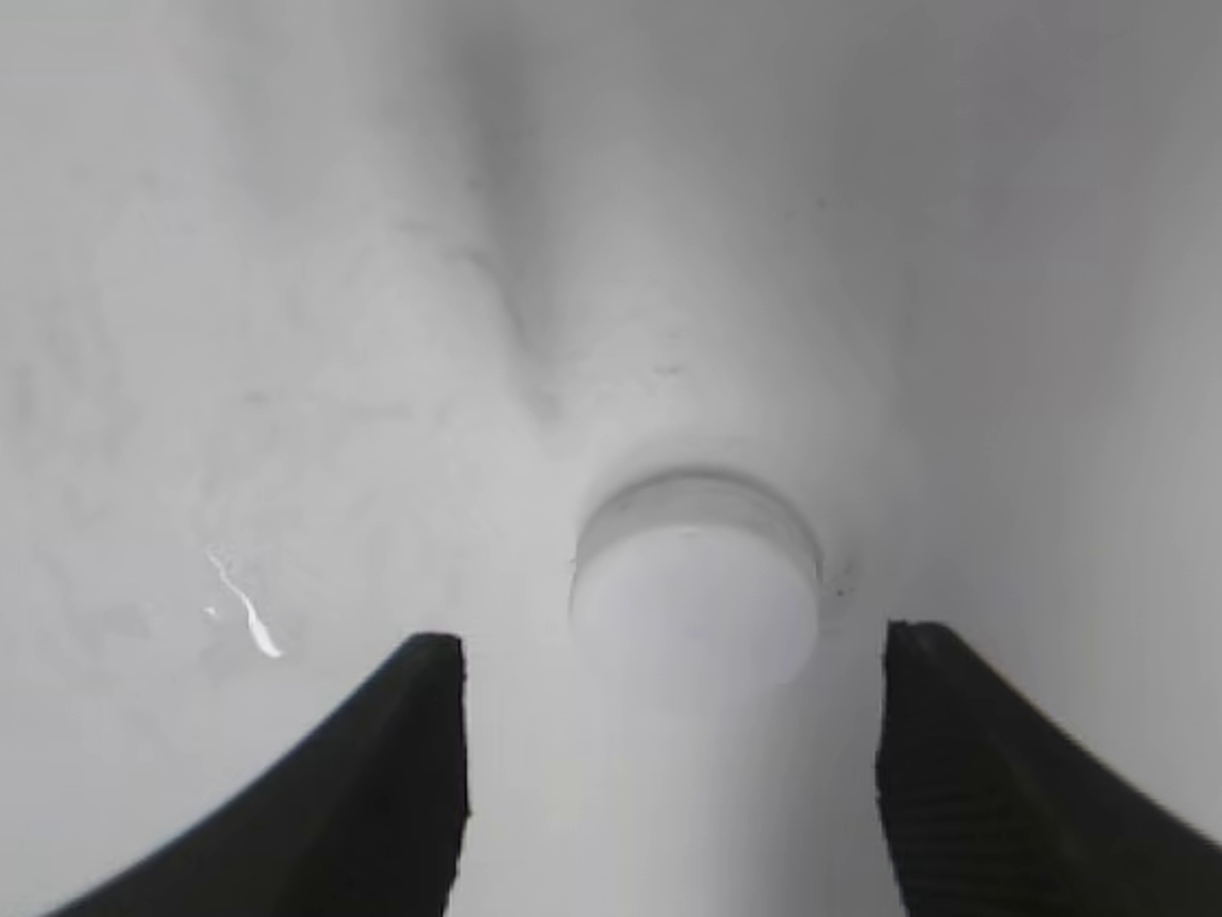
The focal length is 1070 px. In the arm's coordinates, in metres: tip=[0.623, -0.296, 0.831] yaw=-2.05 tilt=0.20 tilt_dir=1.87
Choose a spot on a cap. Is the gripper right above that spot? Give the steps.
Cap: at (697, 594)
Where the gripper would land: (712, 505)
Error right in the image ~ -0.002 m
Error up in the image ~ -0.014 m
Image right, in the arm's axes = (cos(yaw), sin(yaw)) = (cos(-2.05), sin(-2.05)) = (-0.461, -0.887)
Image up, in the arm's axes = (-sin(yaw), cos(yaw)) = (0.887, -0.461)
Move = error right * image right + error up * image up = -0.002 * (-0.461, -0.887) + (-0.014) * (0.887, -0.461) = (-0.011, 0.008) m
Goal = tip + move = (0.623, -0.296) + (-0.011, 0.008) = (0.612, -0.288) m
Distance to move = sqrt((-0.011)**2 + 0.008**2) = 0.014 m
Lined up (within 0.02 m)? 0.014 < 0.02, so yes
